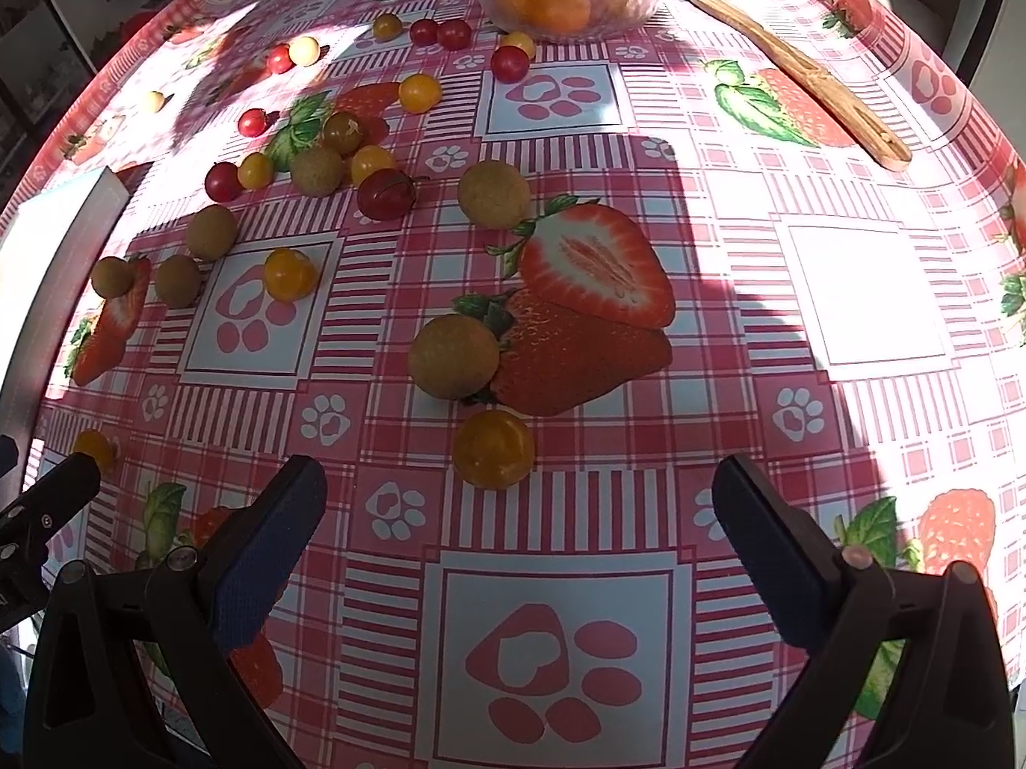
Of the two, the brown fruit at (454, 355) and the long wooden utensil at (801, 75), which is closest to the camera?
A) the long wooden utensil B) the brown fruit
B)
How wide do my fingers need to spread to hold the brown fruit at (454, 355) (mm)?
26 millimetres
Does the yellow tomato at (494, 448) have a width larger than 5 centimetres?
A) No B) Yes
A)
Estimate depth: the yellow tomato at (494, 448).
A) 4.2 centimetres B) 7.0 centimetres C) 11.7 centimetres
C)
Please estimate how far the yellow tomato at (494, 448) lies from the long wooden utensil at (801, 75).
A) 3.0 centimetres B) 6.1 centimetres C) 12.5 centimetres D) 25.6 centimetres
D)
